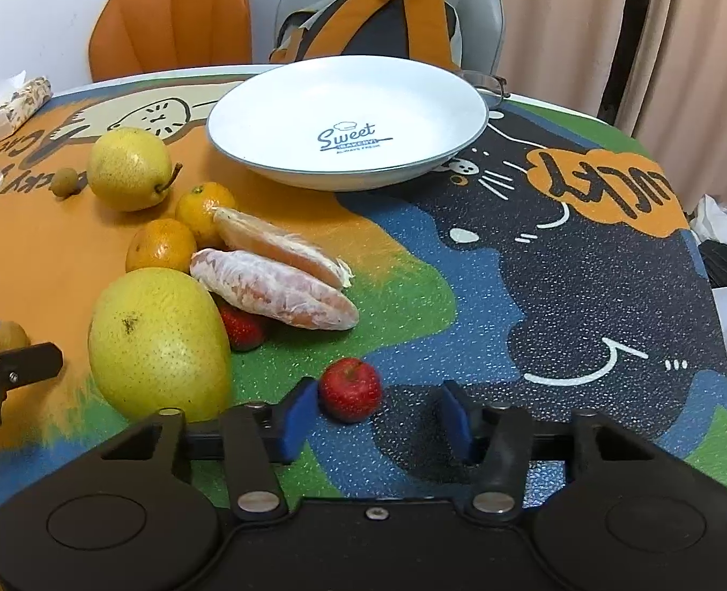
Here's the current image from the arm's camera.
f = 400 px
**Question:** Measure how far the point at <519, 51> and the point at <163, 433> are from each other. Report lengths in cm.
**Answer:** Around 155.6 centimetres.

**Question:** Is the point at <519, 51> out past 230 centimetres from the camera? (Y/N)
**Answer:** N.

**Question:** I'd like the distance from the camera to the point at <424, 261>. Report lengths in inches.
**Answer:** Around 8.7 inches.

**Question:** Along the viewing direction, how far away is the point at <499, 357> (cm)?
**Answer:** Around 18.3 centimetres.

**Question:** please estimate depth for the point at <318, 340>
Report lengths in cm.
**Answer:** Around 19.1 centimetres.

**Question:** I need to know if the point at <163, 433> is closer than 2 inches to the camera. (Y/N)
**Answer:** N.

